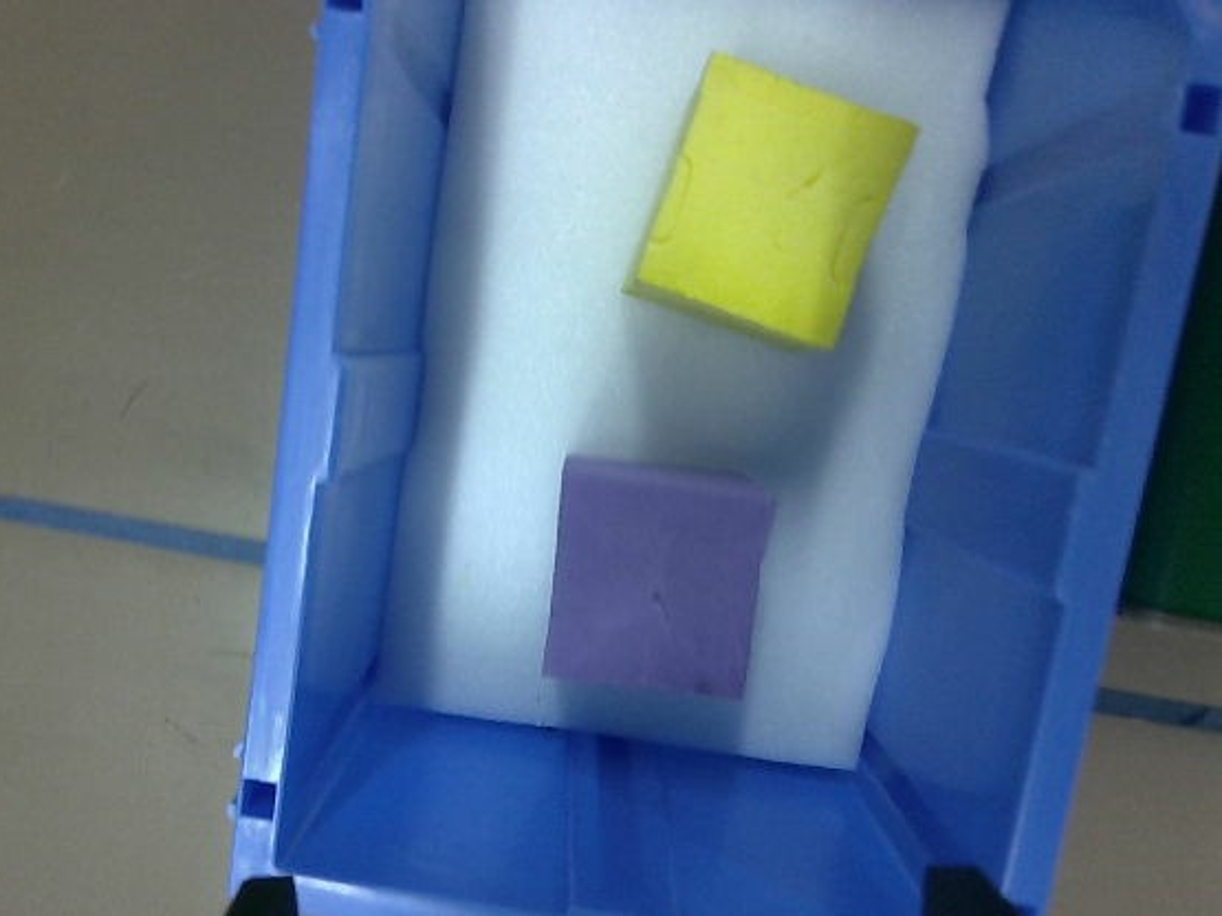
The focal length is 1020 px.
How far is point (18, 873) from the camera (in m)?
0.42
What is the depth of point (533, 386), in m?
0.34
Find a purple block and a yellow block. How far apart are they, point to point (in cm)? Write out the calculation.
Purple block: at (659, 578), depth ≈ 28.7 cm
Yellow block: at (776, 199), depth ≈ 27.3 cm
Difference in the image plane ≈ 10.6 cm
Depth difference = 28.7 - 27.3 = 1.4 cm
Straight-line distance = √(difference in the image plane² + depth difference²) = √(10.6² + 1.4²) = 10.7 cm
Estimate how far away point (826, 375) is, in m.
0.34
